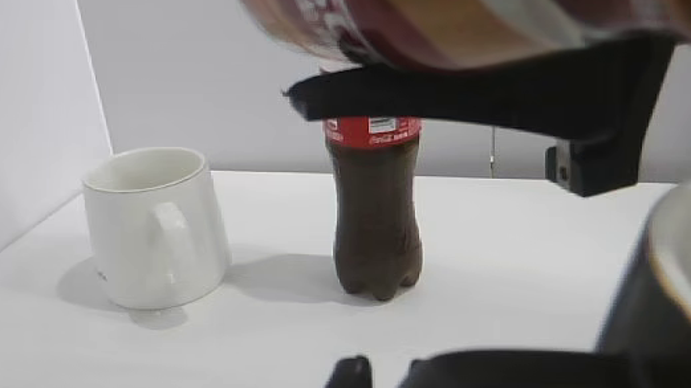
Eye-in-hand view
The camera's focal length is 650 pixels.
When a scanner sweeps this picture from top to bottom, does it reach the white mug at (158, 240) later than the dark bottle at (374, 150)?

yes

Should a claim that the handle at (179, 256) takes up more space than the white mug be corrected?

yes

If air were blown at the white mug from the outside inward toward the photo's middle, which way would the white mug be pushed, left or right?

right

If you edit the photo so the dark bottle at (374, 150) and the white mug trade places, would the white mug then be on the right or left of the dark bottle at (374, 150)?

right

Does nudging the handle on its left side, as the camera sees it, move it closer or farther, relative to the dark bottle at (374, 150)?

closer

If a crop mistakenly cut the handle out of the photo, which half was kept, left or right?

right

